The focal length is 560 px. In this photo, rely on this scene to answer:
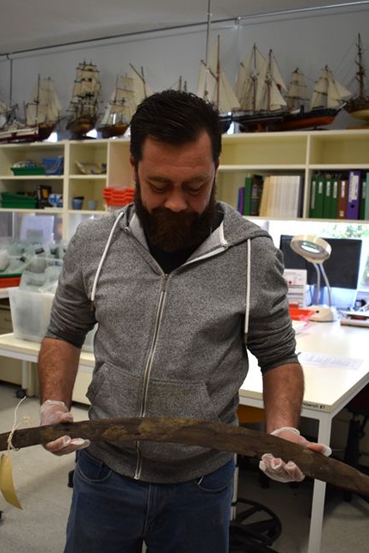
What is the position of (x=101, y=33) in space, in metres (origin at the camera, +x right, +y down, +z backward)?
(-0.81, -2.36, -5.48)

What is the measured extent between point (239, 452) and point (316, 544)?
3.49 feet

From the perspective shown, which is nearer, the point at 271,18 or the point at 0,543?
the point at 0,543

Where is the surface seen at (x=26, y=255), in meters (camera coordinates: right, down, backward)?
(-1.22, -0.16, -4.34)

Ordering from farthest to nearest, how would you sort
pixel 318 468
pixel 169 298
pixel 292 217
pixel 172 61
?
pixel 172 61, pixel 292 217, pixel 169 298, pixel 318 468

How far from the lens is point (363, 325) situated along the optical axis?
3563 mm

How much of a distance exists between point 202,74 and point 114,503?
13.5ft

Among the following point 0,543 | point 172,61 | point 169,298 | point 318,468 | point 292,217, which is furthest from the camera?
point 172,61

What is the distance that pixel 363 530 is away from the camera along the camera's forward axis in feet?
8.78

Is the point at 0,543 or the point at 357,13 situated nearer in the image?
the point at 0,543

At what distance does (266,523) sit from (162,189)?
6.40 feet

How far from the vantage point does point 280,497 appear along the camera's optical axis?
116 inches

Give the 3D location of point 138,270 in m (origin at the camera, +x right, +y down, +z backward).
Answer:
(-0.09, -0.01, -1.16)

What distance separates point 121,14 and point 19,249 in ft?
7.33

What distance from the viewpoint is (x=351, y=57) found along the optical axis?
4434 mm

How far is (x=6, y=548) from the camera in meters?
2.39

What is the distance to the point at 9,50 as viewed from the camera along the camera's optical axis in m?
6.25

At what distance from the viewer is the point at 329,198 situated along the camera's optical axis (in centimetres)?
414

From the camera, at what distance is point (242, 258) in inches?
45.3

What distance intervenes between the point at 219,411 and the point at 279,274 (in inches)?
12.2

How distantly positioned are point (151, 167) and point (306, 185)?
129 inches

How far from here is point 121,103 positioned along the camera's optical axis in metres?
5.21

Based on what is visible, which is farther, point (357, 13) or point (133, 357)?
point (357, 13)
